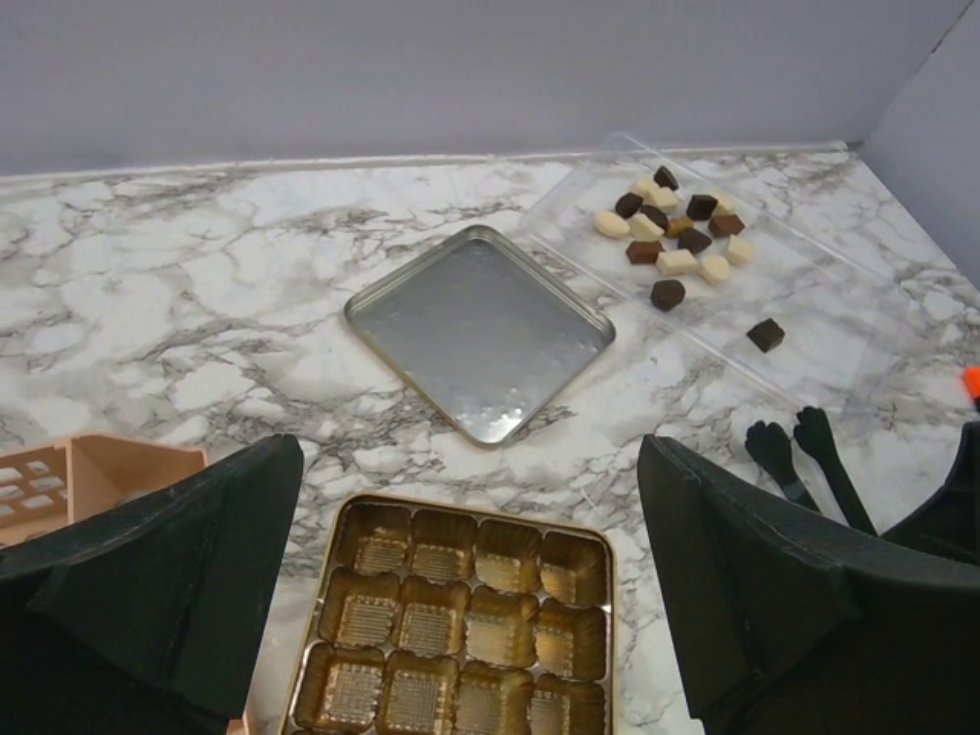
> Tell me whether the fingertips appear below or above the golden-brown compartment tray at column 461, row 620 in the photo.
above
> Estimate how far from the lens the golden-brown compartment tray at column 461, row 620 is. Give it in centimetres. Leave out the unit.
37.0
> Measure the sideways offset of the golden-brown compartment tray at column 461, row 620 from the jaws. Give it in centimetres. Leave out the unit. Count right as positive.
-1.4
